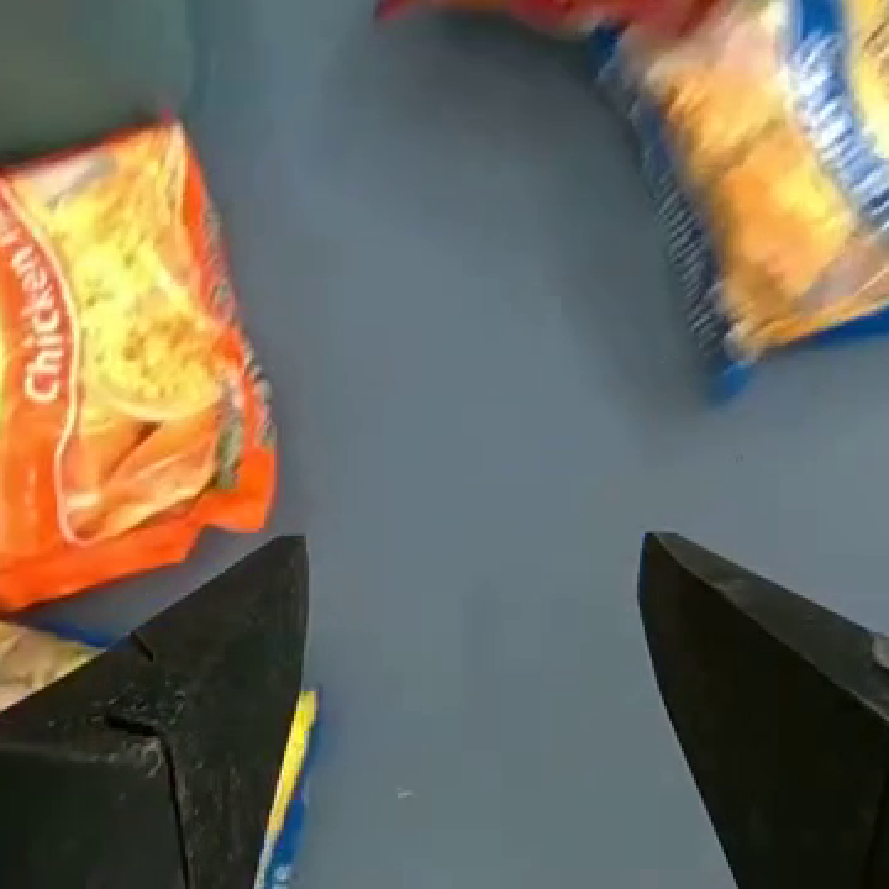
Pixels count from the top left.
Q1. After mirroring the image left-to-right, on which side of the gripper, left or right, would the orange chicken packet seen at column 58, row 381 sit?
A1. right

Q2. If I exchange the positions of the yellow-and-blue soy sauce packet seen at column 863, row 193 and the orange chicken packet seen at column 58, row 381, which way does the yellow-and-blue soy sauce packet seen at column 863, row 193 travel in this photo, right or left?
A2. left

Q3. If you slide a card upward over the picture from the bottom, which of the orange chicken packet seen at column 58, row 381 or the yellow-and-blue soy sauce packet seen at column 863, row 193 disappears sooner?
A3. the orange chicken packet

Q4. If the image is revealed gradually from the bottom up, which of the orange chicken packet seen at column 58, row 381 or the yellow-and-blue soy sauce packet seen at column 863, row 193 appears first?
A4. the orange chicken packet

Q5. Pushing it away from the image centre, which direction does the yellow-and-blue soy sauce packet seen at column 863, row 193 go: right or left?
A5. right

